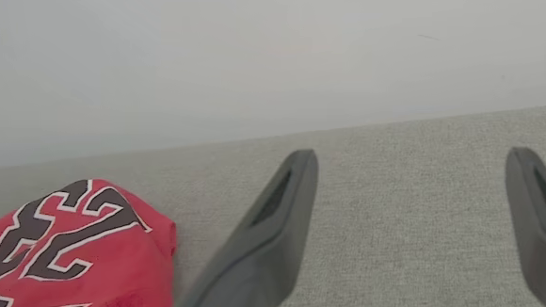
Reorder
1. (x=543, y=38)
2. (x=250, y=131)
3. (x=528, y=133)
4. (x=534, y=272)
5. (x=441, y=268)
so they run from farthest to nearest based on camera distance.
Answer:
(x=250, y=131), (x=543, y=38), (x=528, y=133), (x=441, y=268), (x=534, y=272)

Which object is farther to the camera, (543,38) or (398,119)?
(398,119)

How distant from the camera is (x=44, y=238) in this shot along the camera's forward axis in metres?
0.34

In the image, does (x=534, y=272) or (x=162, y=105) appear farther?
(x=162, y=105)

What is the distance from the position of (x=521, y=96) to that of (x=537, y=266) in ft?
1.77

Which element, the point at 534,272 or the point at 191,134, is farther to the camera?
the point at 191,134

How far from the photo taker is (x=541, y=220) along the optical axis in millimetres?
74

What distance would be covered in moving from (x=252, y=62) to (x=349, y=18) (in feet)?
0.45

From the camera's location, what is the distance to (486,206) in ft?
0.99

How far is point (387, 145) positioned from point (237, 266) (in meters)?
0.33

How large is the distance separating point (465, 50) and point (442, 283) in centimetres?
34.6

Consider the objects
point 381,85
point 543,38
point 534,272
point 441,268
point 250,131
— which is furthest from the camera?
point 250,131

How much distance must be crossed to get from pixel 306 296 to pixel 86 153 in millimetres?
534

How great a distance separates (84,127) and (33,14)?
6.37 inches

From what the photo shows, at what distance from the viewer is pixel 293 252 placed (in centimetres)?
9.7

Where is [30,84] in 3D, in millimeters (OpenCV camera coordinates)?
(-306, -94, 698)

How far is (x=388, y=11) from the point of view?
0.52 m

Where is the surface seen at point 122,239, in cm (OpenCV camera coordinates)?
(-8.5, 4.9, 32.2)

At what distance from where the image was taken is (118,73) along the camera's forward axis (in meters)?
0.66

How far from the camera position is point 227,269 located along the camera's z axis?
0.09m

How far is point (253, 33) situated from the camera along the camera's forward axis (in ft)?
1.89

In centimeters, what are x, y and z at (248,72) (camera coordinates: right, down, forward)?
(-2.9, -10.2, 61.0)

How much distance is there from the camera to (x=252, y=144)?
0.47 m
